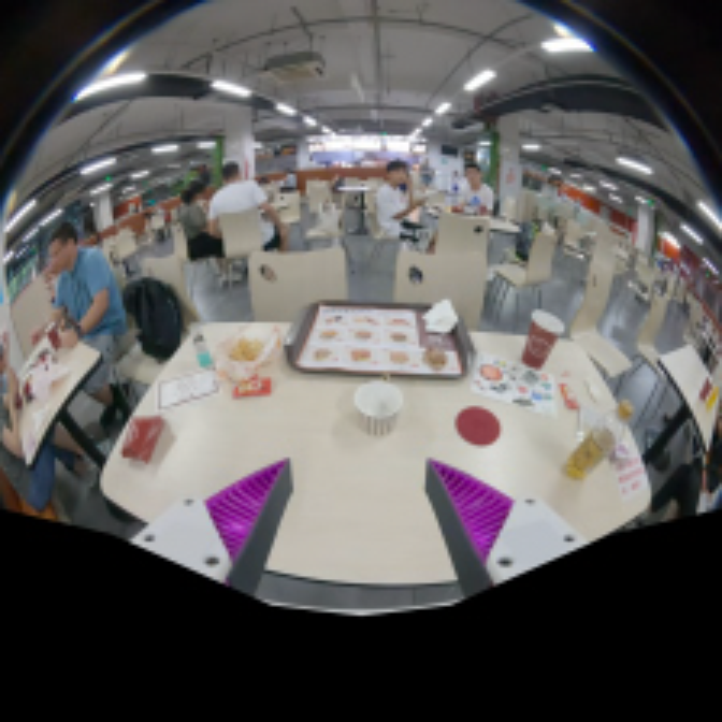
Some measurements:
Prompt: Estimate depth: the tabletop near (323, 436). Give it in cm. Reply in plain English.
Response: Relative to the camera, the tabletop near (323, 436) sits at a depth of 47.2 centimetres.

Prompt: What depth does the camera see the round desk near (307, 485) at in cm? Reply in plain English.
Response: From the lens, the round desk near (307, 485) is about 39.8 centimetres away.

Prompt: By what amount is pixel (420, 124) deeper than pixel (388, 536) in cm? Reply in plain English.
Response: Pixel (420, 124) is more remote from the camera than pixel (388, 536) by 490.3 centimetres.

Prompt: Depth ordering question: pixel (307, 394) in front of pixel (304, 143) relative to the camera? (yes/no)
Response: Yes

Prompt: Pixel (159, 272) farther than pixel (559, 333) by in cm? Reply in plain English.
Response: The depth of pixel (159, 272) exceeds that of pixel (559, 333) by 54.4 centimetres.

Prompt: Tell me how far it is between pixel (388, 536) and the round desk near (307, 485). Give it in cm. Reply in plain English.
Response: The actual distance between pixel (388, 536) and the round desk near (307, 485) is close to 14.6 centimetres.

